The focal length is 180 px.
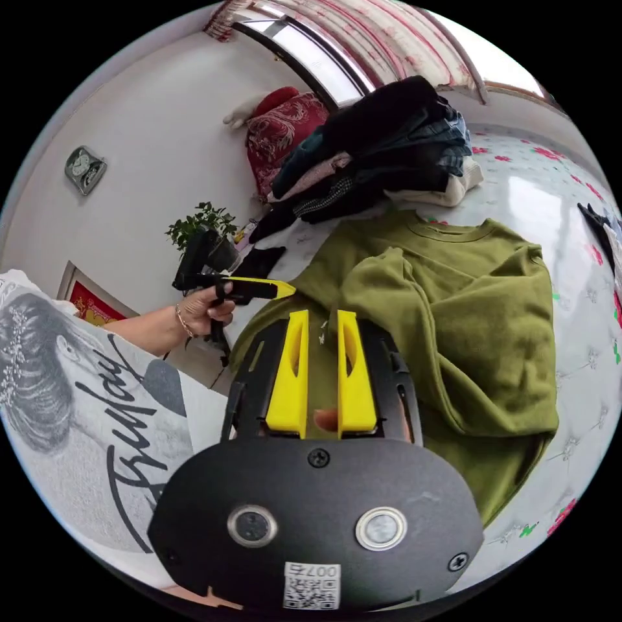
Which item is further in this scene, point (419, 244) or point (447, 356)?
point (419, 244)

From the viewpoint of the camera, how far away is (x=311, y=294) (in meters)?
0.519

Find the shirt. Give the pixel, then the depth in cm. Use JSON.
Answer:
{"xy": [466, 311], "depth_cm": 23.5}

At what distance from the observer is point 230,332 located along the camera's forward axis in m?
0.706

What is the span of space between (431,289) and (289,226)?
37.77 inches

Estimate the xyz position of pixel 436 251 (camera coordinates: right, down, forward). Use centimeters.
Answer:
(32.7, -17.0, 39.2)

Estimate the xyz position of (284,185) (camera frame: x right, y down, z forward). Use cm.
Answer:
(-11.8, -57.4, 67.1)

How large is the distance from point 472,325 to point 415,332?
98mm

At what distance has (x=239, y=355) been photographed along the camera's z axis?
1.860ft

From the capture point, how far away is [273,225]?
3.693 feet

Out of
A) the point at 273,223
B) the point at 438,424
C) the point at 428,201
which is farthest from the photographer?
the point at 273,223

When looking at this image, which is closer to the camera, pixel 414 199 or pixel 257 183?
pixel 414 199

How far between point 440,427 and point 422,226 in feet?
1.773

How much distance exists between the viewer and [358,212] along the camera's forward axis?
72.4 cm

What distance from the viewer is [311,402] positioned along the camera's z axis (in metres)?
0.368

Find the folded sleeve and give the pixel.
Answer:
[395,285]

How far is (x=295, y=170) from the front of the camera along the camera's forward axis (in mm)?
596

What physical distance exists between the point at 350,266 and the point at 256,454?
520 millimetres

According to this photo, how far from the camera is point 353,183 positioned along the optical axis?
61.9 centimetres
